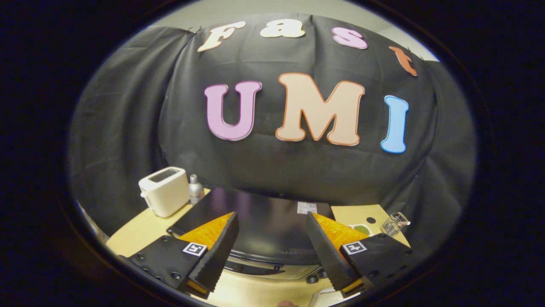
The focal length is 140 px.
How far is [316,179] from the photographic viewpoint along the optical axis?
62.5 cm

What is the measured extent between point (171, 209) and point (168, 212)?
0.063 ft

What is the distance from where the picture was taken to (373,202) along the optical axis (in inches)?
24.27

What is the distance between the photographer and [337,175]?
1.975 feet

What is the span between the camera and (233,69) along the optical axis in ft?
1.632

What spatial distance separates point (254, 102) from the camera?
0.547 metres

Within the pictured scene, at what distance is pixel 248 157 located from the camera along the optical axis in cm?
64.5

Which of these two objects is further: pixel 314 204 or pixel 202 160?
pixel 202 160

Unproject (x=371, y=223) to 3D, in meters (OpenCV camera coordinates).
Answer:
(0.433, 0.331, 0.453)

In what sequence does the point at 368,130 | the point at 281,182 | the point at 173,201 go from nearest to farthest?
the point at 173,201
the point at 368,130
the point at 281,182

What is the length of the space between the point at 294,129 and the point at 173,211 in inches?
25.48

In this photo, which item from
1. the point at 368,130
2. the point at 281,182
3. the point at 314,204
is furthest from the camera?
the point at 281,182

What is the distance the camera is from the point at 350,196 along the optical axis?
0.625m

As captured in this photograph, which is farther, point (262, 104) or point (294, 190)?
point (294, 190)

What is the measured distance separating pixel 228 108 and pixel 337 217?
0.746 meters

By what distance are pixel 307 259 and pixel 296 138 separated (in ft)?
1.645

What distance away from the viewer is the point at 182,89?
1.809 feet

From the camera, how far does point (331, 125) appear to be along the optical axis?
1.744ft

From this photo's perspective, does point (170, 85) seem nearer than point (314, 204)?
No

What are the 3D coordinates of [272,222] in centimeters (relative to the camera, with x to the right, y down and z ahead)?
(-0.6, 15.0, 26.0)

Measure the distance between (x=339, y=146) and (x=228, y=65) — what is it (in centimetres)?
67.0

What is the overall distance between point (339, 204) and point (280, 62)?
836 millimetres

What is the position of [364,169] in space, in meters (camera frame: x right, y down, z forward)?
(0.420, 0.054, 0.568)
